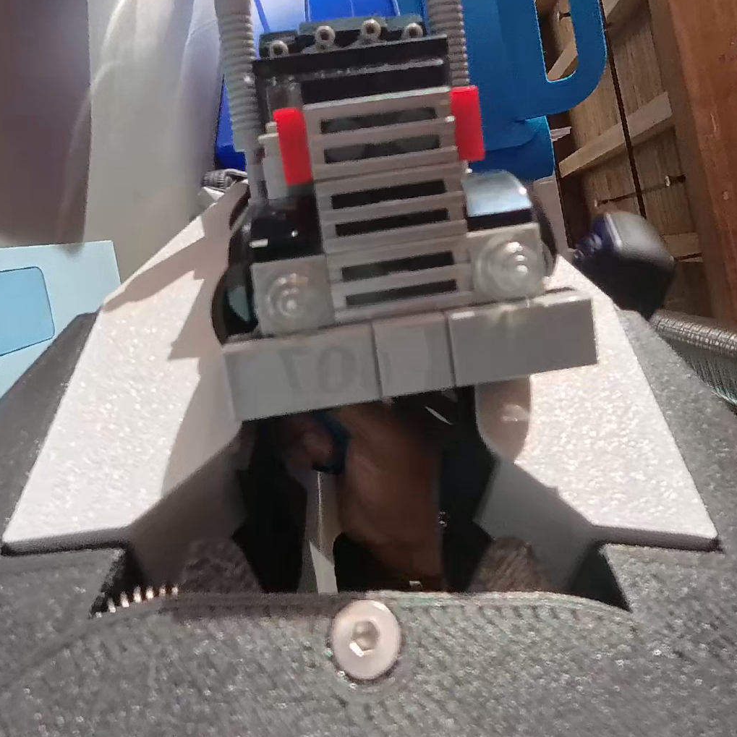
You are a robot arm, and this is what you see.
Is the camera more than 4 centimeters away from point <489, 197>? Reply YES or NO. YES.
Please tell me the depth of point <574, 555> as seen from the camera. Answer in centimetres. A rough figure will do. Looks like 7 centimeters.
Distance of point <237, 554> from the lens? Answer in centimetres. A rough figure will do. Maybe 7 centimeters.
